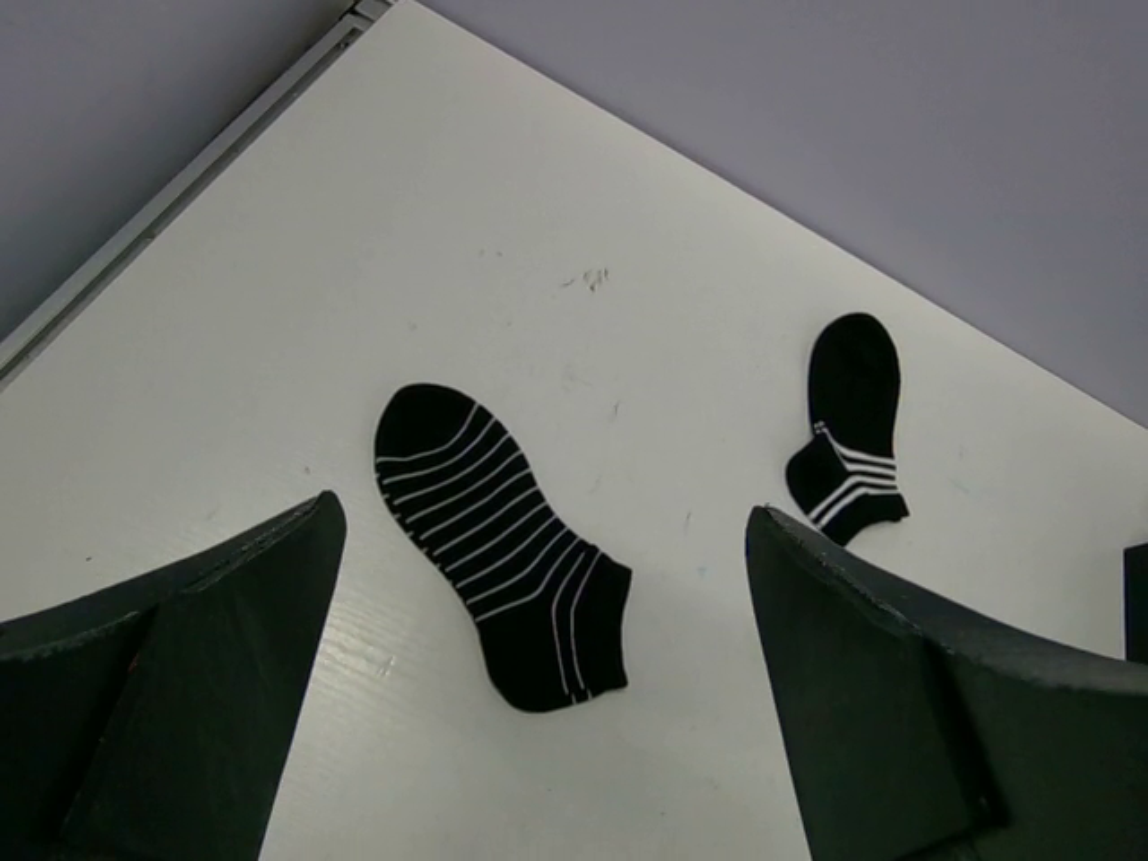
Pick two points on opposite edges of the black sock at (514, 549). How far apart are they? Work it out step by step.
Real span ~ 20.7 cm
Edges: (416, 384), (601, 694)
Span in the image = sqrt((601 - 416)**2 + (694 - 384)**2) = 361 px
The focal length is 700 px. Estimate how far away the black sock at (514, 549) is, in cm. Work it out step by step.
Depth = focal length * real span / span in the image = 700 * 20.7 / 361 = 40.1 cm
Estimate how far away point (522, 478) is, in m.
0.420
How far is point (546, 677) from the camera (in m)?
0.381
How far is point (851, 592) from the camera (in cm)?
9.5
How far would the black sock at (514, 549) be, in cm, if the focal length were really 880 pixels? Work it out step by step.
Depth = focal length * real span / span in the image = 880 * 20.7 / 361 = 50.5 cm
